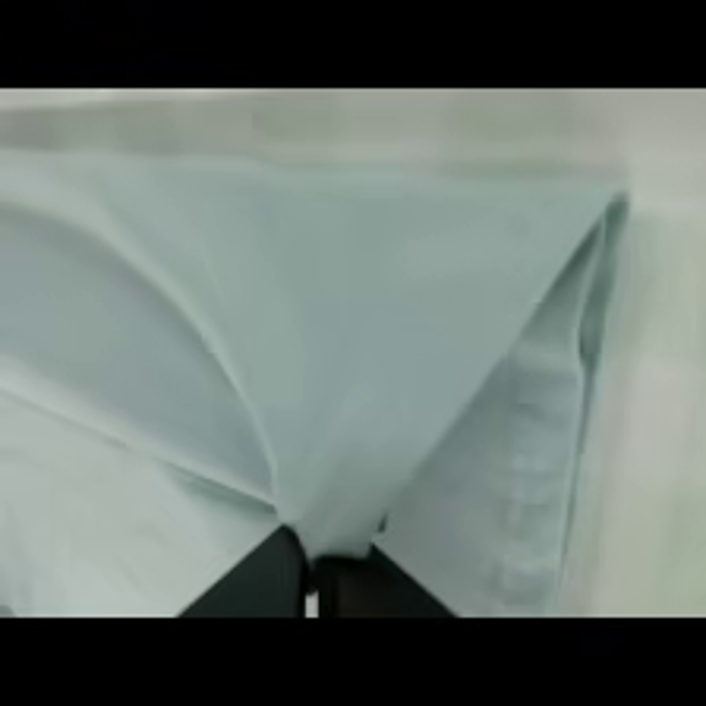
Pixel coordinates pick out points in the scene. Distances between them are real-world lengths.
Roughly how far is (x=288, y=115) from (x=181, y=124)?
56mm

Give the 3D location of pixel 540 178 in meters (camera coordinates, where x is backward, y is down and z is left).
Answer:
(-0.211, -0.063, -0.068)

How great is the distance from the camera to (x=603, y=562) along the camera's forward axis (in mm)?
232

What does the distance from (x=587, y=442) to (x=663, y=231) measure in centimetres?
6.7

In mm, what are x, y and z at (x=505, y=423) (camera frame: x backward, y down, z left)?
(-241, 10, -66)

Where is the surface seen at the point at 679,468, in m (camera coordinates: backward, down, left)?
(-0.208, 0.022, -0.107)

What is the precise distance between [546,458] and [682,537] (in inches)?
1.74

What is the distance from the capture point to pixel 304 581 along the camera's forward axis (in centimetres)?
17.1

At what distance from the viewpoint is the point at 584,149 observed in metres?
0.200

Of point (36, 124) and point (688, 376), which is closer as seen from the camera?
point (688, 376)

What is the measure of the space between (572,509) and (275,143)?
16.4 centimetres

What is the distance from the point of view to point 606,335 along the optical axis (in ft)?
0.697

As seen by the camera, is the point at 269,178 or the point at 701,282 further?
the point at 269,178

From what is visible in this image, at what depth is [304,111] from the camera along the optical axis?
0.252 m

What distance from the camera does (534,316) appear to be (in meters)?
0.226

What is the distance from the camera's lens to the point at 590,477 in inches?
8.94

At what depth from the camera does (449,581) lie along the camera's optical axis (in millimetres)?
270

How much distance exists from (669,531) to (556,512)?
0.112ft

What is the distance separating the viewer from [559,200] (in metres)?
0.210

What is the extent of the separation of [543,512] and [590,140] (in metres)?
0.117
